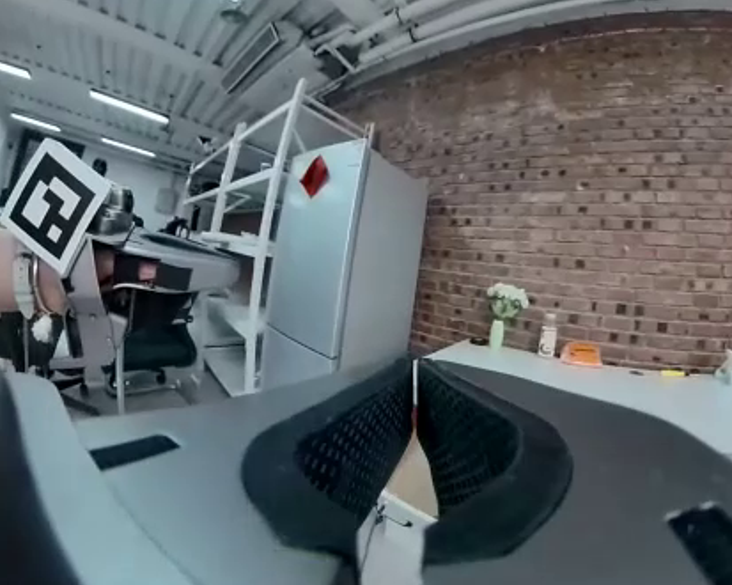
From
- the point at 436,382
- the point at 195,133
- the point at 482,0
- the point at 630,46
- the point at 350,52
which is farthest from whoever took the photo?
the point at 195,133

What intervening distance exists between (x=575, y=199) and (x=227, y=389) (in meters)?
2.08

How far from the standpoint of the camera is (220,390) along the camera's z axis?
1.81 meters

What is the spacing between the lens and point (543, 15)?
0.76 m

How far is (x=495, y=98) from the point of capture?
1.07 metres

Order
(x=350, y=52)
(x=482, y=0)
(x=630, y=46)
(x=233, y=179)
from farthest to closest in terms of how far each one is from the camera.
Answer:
(x=233, y=179), (x=350, y=52), (x=482, y=0), (x=630, y=46)

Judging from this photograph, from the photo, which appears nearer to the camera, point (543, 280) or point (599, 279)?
point (599, 279)

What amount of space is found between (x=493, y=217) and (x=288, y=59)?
2022 mm

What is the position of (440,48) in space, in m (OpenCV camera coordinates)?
(0.431, -1.595, 1.270)

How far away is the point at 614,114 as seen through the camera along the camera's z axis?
686mm

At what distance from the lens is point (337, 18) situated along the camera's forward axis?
143.4cm

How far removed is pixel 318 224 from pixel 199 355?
158.0 centimetres

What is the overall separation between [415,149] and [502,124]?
0.55 meters

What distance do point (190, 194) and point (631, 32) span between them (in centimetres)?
454.0

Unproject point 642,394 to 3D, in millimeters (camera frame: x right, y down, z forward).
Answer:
(774, 355, 538)

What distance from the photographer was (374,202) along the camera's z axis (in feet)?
3.37

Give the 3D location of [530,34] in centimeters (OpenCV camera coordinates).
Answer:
(87.3, -141.9, 87.5)

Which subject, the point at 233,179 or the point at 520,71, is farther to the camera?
the point at 233,179

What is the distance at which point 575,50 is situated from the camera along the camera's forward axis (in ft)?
2.41

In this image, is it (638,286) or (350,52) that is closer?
(638,286)

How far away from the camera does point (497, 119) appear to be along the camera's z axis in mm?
1083

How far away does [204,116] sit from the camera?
11.105 feet

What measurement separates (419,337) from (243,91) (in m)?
2.84
